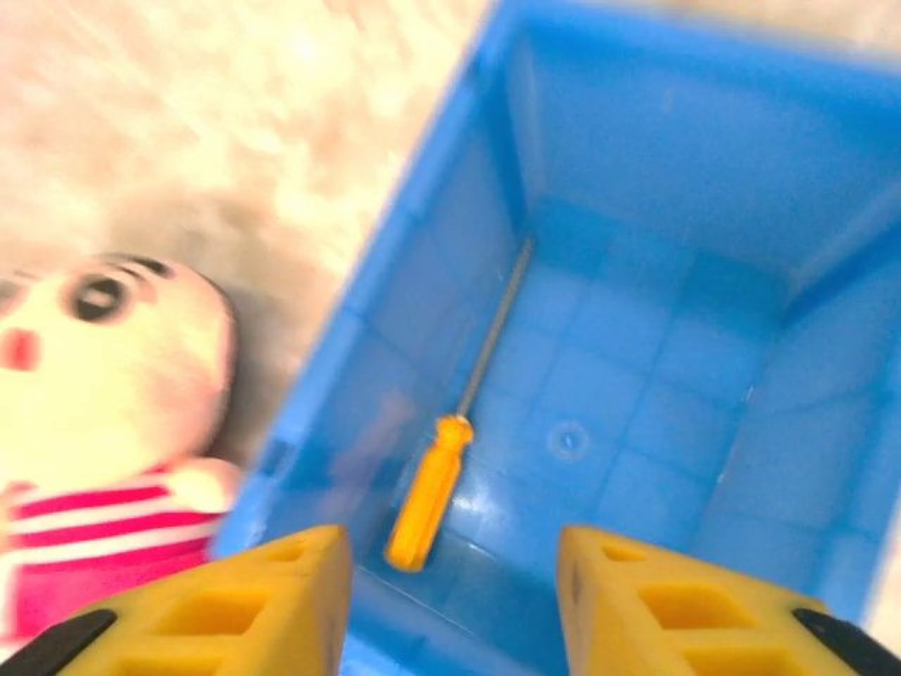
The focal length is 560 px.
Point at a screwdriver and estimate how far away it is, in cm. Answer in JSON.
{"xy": [434, 482], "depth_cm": 24.4}
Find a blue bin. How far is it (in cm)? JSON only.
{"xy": [662, 183], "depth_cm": 22.8}
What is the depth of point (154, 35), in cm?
36.7
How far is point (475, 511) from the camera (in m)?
0.251
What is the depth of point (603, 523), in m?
0.240
